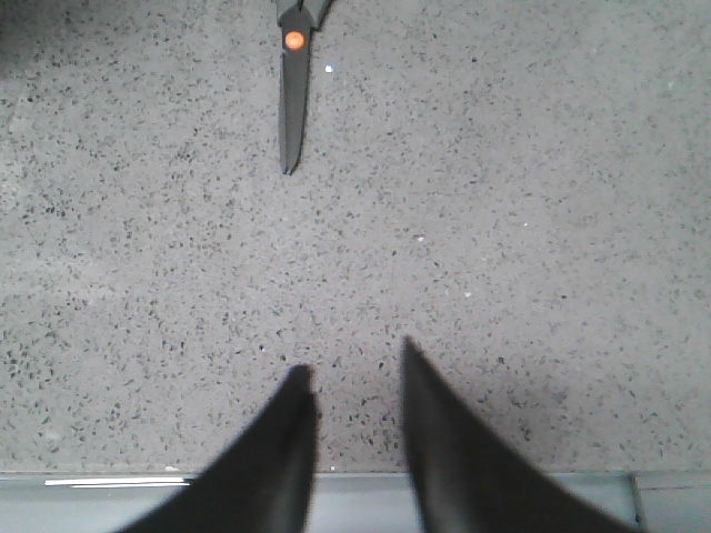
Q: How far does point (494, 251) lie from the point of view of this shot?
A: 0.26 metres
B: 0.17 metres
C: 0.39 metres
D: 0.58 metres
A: A
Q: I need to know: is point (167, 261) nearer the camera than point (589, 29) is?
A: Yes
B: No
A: A
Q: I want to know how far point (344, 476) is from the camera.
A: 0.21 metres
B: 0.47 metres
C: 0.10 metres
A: A
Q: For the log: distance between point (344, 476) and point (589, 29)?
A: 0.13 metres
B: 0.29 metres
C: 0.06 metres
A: B
